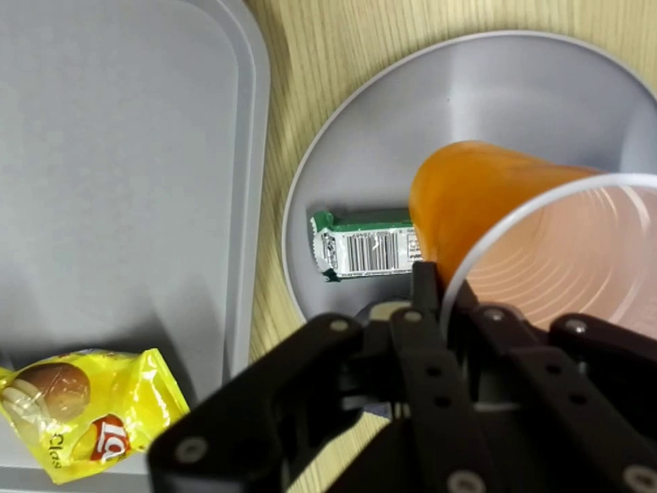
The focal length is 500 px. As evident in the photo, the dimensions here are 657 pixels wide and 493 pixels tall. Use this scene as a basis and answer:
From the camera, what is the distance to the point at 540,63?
0.937 ft

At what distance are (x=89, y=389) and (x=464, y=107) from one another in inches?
12.42

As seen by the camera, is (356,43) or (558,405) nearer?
(558,405)

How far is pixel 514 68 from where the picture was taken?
288 mm

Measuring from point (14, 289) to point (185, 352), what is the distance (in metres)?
0.123

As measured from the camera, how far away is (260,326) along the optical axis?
1.225 ft

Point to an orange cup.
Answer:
[480,185]

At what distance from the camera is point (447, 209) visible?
0.177 metres

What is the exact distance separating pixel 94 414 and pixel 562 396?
34.3 cm

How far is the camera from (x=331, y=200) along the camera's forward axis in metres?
0.323

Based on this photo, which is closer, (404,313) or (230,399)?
(230,399)

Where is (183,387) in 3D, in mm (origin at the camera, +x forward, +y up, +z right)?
(393, -110, -113)

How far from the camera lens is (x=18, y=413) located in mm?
348

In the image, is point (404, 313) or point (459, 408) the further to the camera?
point (404, 313)

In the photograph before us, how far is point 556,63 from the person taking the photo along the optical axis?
0.935 feet

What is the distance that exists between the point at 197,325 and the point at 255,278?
0.189 ft

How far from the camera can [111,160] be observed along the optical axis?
1.019 feet

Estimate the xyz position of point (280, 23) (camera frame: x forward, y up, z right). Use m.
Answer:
(0.280, 0.125, -0.027)
